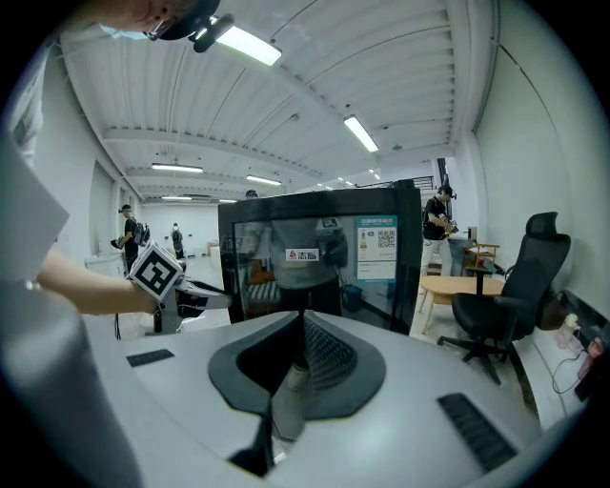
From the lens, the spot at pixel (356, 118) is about 160.9 cm away.
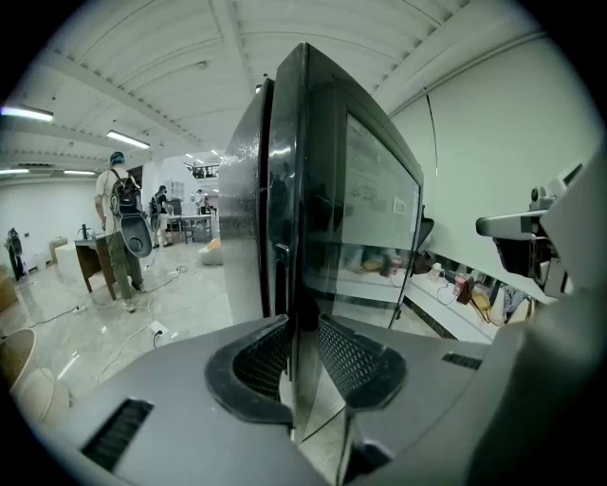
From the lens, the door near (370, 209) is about 12.7 cm away.
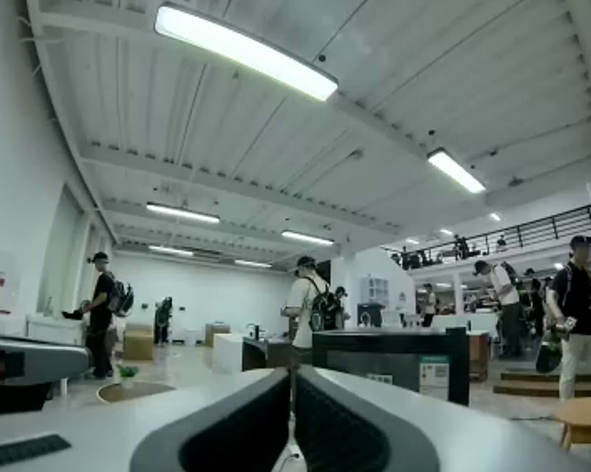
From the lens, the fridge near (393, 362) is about 52.8 cm away.
